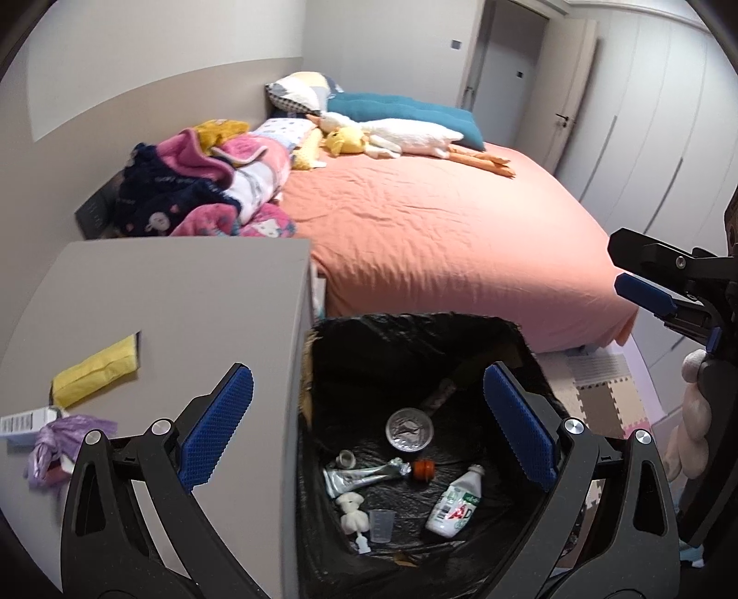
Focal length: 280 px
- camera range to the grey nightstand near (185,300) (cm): 25.9
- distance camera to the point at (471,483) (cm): 37.6
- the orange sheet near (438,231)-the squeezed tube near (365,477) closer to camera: squeezed tube
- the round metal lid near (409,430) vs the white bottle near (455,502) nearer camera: white bottle
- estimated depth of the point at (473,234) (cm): 92.4
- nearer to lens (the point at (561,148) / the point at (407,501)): point at (407,501)
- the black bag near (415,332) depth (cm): 40.4
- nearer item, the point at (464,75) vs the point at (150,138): point at (150,138)
